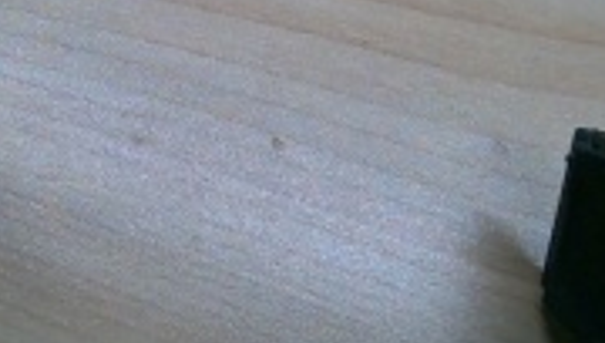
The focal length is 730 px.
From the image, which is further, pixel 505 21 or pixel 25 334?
pixel 505 21

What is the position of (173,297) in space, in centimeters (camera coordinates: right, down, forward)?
(-1.7, 1.7, 9.7)

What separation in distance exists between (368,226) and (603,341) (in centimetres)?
3.2

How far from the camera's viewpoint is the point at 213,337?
9.6 centimetres

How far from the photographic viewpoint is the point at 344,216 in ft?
0.349

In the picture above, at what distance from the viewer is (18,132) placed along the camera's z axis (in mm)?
103

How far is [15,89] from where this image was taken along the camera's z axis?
106 millimetres

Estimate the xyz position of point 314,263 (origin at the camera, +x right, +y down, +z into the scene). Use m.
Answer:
(0.001, 0.013, 0.103)

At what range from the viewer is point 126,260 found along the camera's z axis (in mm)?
98

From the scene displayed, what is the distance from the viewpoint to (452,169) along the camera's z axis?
0.112 metres

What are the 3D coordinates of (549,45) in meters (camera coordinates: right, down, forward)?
(0.039, -0.020, 0.125)

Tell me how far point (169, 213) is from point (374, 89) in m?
0.038

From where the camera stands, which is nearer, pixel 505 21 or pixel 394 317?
pixel 394 317

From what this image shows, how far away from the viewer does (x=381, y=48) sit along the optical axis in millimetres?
119

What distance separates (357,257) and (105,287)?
3.5 cm

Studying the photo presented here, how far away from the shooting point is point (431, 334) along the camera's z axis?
0.102 meters

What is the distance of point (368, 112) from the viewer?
114mm

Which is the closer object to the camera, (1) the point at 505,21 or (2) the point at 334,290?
(2) the point at 334,290

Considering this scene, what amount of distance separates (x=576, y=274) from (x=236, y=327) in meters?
0.041

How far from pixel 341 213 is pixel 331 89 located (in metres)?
0.020

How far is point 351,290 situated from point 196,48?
1.72 inches
